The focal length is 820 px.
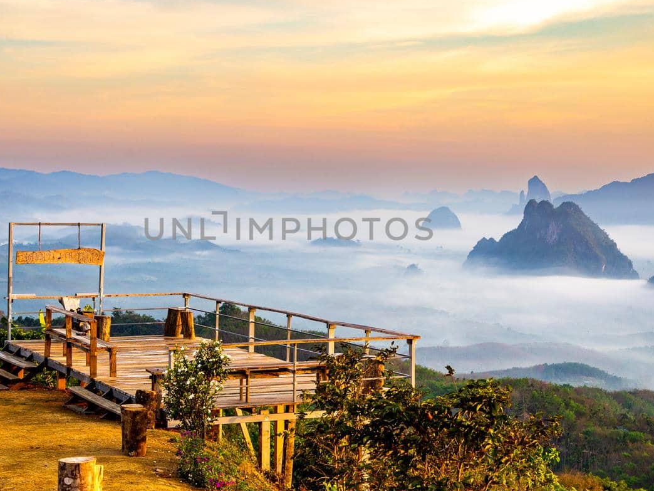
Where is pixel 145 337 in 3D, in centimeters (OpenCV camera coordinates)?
(-442, 224, 1982)

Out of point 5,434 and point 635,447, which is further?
point 635,447

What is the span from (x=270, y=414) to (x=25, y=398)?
4.98 m

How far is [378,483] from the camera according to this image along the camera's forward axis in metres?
10.9

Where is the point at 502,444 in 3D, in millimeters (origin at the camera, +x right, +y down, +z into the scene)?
(2041, 2331, 9796)

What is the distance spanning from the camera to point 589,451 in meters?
68.2

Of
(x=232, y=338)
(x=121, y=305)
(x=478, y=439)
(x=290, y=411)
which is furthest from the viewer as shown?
(x=232, y=338)

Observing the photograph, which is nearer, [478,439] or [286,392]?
[478,439]

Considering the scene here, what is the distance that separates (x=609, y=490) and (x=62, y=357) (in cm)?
2912

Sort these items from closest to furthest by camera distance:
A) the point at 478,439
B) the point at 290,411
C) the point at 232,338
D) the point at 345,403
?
the point at 478,439 < the point at 345,403 < the point at 290,411 < the point at 232,338

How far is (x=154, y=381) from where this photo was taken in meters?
13.0

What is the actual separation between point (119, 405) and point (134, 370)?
6.54 ft

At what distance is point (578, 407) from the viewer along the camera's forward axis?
73534mm

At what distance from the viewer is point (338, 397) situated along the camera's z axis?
12.4m

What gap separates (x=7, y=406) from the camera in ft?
48.5

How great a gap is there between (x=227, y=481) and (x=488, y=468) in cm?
326

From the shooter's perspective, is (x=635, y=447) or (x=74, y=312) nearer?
(x=74, y=312)

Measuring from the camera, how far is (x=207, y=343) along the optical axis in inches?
495

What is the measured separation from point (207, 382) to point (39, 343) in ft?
27.8

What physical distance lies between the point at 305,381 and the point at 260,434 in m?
1.47

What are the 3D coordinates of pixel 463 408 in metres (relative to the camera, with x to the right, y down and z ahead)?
(1.60, 1.91, 9.79)

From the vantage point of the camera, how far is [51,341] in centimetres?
1714

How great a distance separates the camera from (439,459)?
391 inches
